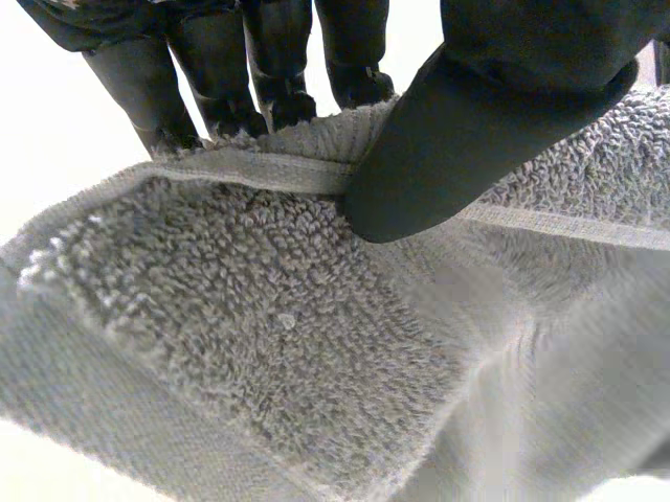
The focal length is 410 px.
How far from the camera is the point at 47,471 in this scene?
1.630ft

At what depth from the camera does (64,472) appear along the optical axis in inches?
19.73

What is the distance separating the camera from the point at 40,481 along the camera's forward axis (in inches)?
19.35
